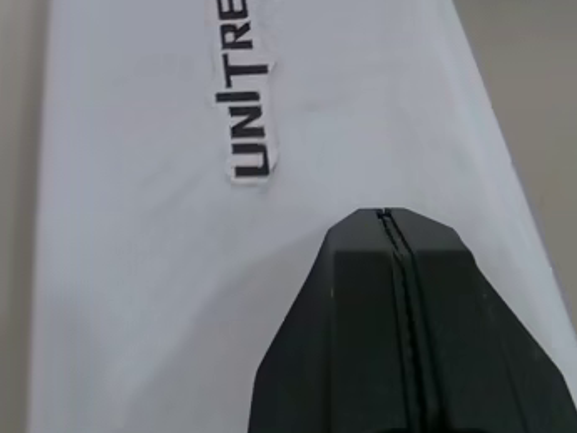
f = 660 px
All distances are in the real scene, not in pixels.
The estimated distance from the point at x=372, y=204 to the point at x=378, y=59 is 3 cm.
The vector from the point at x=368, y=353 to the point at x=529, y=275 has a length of 5 cm.
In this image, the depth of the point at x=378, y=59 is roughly 12 cm.
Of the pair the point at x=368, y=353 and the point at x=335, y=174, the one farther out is the point at x=335, y=174.
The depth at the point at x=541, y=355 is 6 cm.
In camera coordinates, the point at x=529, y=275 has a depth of 10 cm.
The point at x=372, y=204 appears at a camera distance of 11 cm.
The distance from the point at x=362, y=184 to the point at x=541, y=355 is 5 cm.
